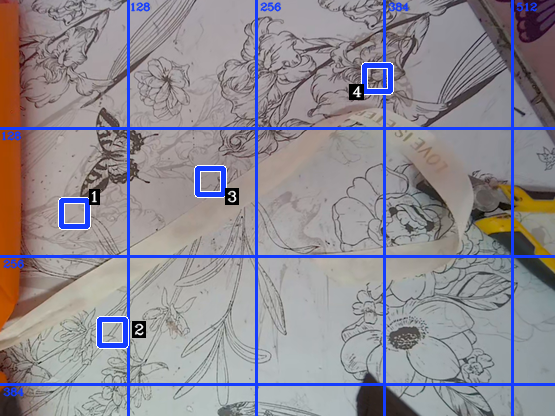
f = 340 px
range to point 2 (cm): 26.5
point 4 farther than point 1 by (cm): 6.7
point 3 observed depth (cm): 30.7
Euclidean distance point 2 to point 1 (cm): 10.7
